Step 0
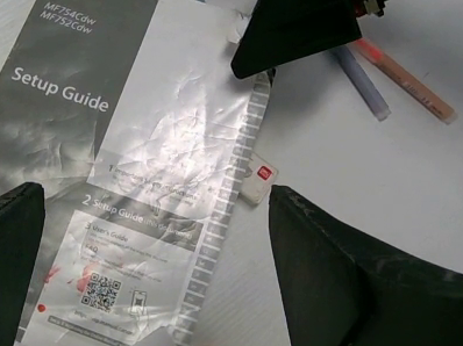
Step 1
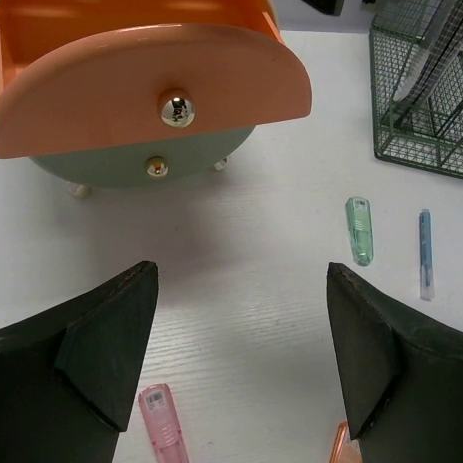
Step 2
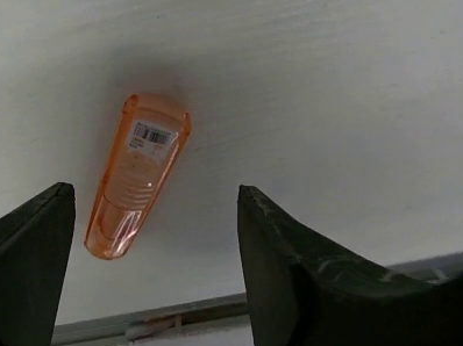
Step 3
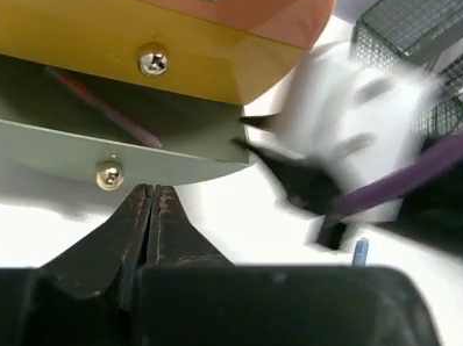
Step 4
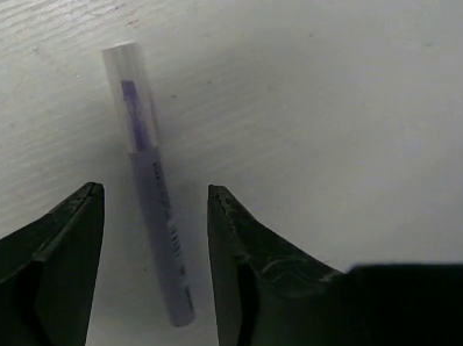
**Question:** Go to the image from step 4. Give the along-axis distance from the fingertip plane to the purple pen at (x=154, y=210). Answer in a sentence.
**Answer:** I'd say 1.1cm.

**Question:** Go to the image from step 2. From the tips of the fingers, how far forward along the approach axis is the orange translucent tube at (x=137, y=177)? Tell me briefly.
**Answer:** Roughly 2.4cm ahead of the tips.

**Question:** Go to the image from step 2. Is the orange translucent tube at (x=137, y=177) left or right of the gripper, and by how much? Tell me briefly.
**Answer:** Approximately 0.8cm to the left.

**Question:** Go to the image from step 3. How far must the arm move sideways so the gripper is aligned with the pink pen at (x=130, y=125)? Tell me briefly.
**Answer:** Approximately 2.7cm to the left.

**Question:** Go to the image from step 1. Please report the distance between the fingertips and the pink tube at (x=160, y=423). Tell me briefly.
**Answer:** Approximately 23.9cm.

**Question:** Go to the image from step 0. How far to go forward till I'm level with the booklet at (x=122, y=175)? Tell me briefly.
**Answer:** 9.5cm in the pointing direction.

